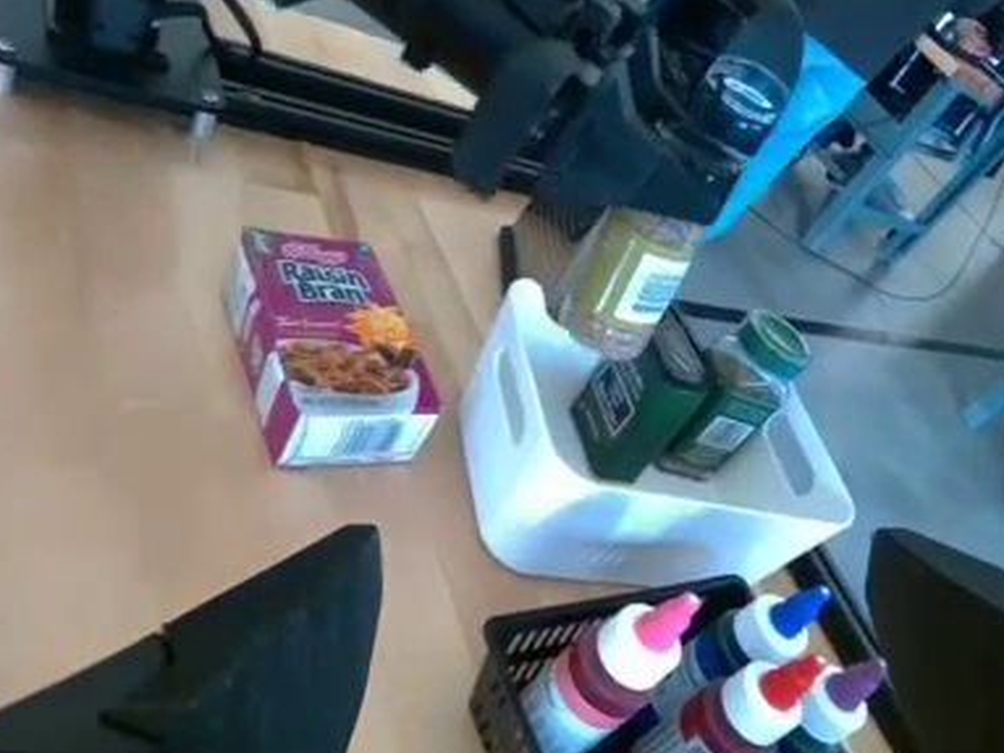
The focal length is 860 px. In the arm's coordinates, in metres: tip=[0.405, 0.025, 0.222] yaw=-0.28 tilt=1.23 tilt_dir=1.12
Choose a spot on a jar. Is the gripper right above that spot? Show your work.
Jar: at (622, 284)
Spot straight below the gripper: below the image
Gap right in the image ~ 0.074 m
Gap up in the image ~ 0.260 m
Image right, in the arm's axes = (cos(yaw), sin(yaw)) = (cos(-0.28), sin(-0.28)) = (0.961, -0.276)
Image up, in the arm's axes = (-sin(yaw), cos(yaw)) = (0.276, 0.961)
Move = gap right * image right + gap up * image up = 0.074 * (0.961, -0.276) + 0.260 * (0.276, 0.961) = (0.143, 0.229) m
Goal = tip + move = (0.405, 0.025) + (0.143, 0.229) = (0.548, 0.254) m
Length of the move = sqrt(0.143**2 + 0.229**2) = 0.270 m
Lined up (within 0.02 m)? 0.270 >= 0.02, so no
